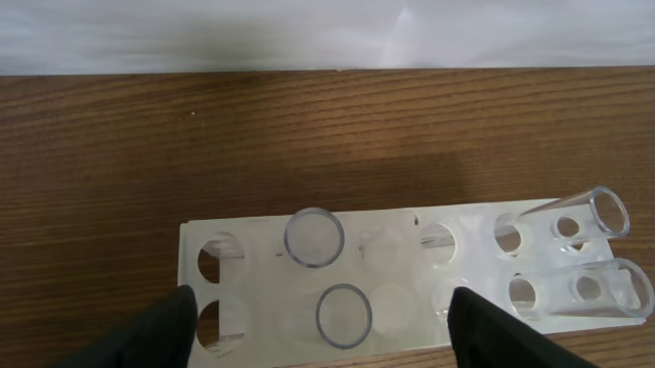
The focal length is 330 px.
Q1. Tell me the distance from the viewpoint to the test tube near (314, 236). A rough figure will do.
A1. Around 13 centimetres.

